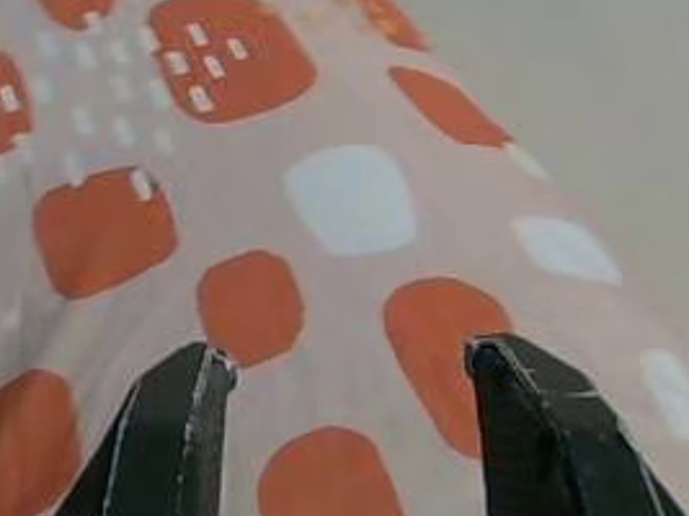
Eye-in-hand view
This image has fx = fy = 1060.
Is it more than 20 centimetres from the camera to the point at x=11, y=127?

yes

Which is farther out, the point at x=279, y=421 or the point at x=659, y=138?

the point at x=659, y=138

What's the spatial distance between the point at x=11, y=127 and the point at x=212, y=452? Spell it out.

thirty-six centimetres

